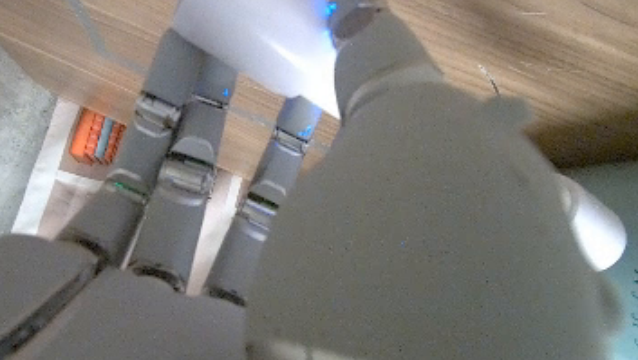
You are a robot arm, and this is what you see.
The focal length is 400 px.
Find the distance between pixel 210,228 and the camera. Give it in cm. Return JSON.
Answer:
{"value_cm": 69.3}
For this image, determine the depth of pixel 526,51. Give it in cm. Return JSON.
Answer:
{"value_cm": 26.4}
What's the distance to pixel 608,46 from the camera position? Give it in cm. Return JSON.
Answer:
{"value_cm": 24.5}
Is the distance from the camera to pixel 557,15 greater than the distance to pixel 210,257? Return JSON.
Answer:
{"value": false}
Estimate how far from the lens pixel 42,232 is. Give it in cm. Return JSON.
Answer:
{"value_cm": 64.2}
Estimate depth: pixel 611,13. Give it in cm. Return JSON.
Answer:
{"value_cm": 22.8}
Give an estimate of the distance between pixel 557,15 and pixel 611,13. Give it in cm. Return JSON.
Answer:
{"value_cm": 2.2}
